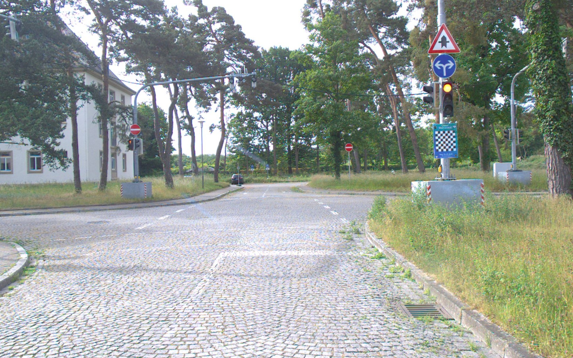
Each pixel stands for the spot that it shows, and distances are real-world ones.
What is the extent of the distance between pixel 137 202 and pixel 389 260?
2223cm

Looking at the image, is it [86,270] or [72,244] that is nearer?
[86,270]

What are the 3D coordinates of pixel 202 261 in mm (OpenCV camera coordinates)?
(-1459, 1375, 9184)

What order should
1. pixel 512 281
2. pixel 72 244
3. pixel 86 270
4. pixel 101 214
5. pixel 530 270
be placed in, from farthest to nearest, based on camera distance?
pixel 101 214 > pixel 72 244 > pixel 86 270 > pixel 530 270 > pixel 512 281

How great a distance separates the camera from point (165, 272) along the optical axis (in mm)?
8412

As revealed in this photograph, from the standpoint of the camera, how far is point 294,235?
1247 cm

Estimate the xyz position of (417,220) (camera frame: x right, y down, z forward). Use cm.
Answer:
(257, 78, 1032)

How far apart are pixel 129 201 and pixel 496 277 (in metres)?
25.1

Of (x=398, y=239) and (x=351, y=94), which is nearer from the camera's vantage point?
(x=398, y=239)

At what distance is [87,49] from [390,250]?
1097 inches

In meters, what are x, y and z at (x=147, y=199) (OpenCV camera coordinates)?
(-7.86, 1.08, 29.87)

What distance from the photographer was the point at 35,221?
1980 cm

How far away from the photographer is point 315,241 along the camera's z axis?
11.7m

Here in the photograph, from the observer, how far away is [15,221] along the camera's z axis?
20009 mm

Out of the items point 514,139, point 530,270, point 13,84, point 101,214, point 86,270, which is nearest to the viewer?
point 530,270

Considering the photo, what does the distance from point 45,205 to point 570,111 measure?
76.5ft

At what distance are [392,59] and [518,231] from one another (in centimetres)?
3591

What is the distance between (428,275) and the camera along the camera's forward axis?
7.45 m

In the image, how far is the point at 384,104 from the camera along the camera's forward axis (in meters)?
75.5

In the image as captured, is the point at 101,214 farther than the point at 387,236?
Yes

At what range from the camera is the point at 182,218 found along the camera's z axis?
1849cm

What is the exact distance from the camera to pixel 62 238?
1475 cm

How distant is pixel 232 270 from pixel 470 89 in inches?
1485
